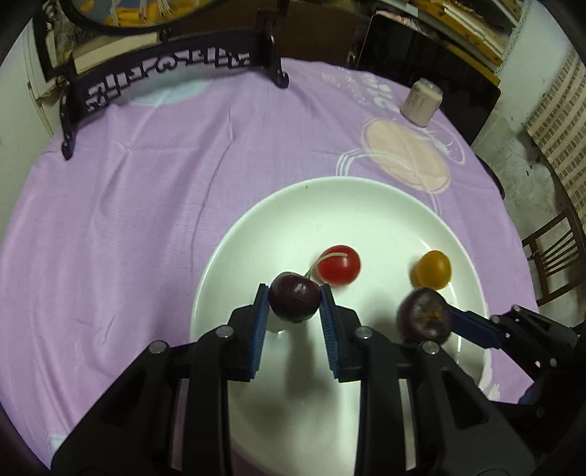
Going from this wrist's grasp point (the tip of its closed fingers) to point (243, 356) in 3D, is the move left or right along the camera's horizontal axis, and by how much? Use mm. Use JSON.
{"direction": "left", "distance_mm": 17}

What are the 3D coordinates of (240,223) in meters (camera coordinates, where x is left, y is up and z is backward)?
(0.036, 0.006, -0.149)

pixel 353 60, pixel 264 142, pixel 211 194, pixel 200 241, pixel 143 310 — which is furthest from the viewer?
pixel 353 60

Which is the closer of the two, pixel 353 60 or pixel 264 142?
pixel 264 142

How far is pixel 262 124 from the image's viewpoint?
0.262m

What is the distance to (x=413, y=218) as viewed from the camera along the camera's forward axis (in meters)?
0.201

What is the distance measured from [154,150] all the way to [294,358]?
257 millimetres

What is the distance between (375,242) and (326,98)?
27.4 centimetres

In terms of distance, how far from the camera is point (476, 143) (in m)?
1.081

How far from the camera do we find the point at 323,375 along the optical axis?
137mm

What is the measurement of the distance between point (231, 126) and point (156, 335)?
0.240m

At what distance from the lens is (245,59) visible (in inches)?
12.48

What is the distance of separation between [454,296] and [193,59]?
0.489 meters

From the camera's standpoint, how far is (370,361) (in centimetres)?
6.1

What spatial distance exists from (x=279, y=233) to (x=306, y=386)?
0.116 metres

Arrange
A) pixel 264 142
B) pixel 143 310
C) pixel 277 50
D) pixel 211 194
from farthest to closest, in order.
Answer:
1. pixel 277 50
2. pixel 264 142
3. pixel 211 194
4. pixel 143 310

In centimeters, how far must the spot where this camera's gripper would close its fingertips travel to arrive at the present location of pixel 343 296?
5.7

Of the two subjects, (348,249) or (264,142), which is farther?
(264,142)

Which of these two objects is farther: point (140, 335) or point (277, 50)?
point (277, 50)

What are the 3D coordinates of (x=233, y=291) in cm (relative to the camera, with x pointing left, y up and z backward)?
(3.9, -3.9, -14.1)

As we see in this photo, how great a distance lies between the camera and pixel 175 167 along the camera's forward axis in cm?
20.6

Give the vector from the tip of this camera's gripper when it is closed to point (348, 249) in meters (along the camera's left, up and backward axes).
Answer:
(-0.040, 0.022, -0.026)

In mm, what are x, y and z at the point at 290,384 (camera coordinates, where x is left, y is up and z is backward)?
(2, -105, -130)

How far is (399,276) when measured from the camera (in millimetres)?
186

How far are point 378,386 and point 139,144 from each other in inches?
12.32

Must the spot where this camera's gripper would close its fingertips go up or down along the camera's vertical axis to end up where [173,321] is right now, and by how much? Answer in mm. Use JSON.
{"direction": "down", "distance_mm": 29}

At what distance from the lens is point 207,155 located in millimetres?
217
